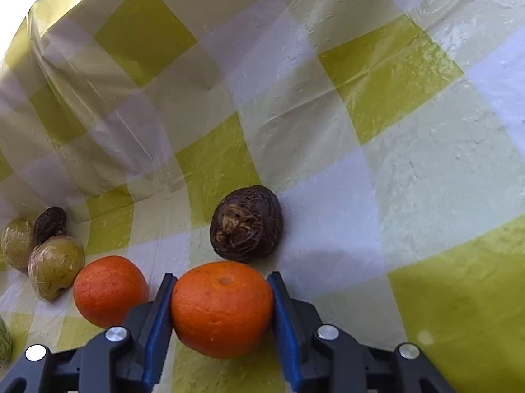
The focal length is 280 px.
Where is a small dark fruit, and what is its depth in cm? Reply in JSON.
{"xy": [246, 228], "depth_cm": 13.0}
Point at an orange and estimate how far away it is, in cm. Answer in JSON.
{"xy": [223, 307], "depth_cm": 9.1}
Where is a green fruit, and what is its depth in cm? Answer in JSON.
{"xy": [57, 261], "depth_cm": 19.6}
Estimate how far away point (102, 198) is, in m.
0.231
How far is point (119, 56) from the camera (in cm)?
16.1
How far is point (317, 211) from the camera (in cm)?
11.9
